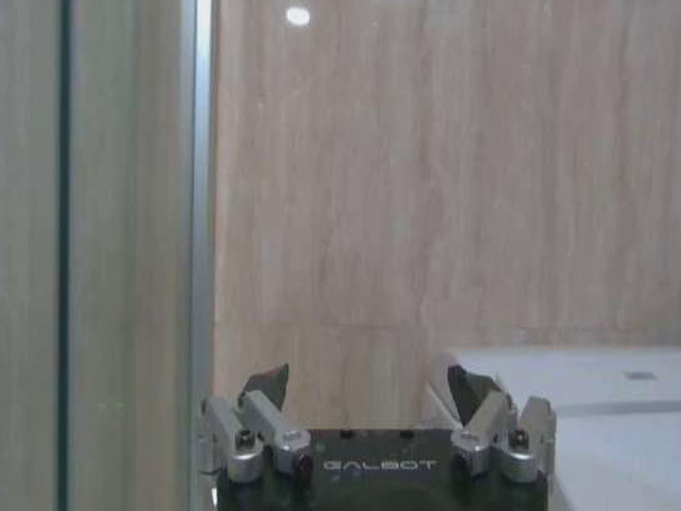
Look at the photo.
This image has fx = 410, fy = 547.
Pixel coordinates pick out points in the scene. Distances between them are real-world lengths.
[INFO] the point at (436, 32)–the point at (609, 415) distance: 55 cm
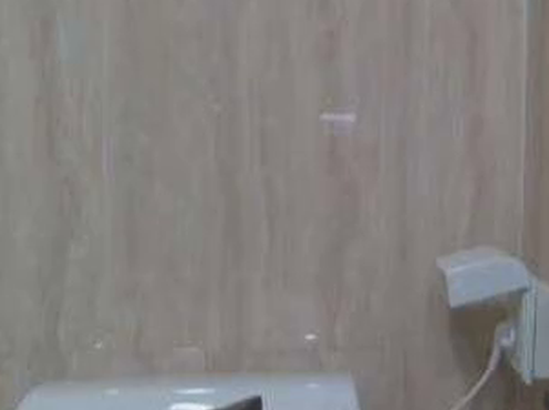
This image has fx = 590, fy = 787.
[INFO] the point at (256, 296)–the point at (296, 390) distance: 19 cm
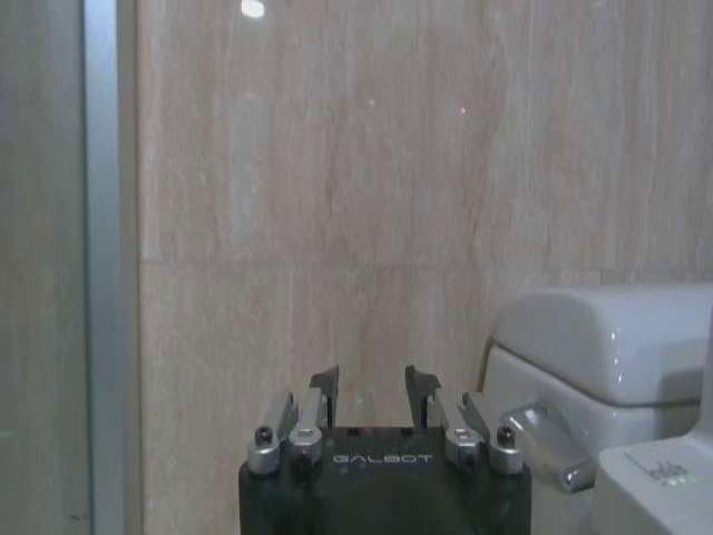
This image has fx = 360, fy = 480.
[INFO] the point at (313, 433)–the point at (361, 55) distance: 35 cm
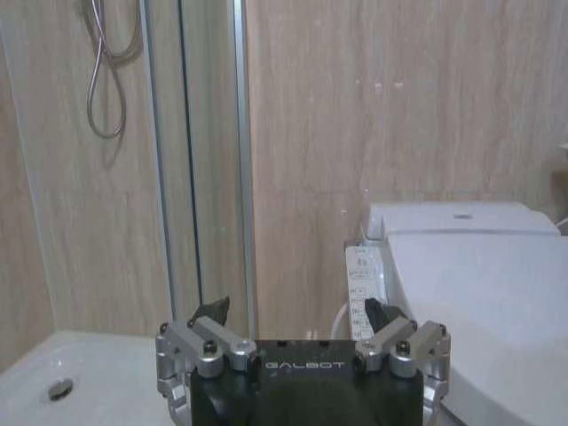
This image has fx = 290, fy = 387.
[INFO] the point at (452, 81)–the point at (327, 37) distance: 39 cm
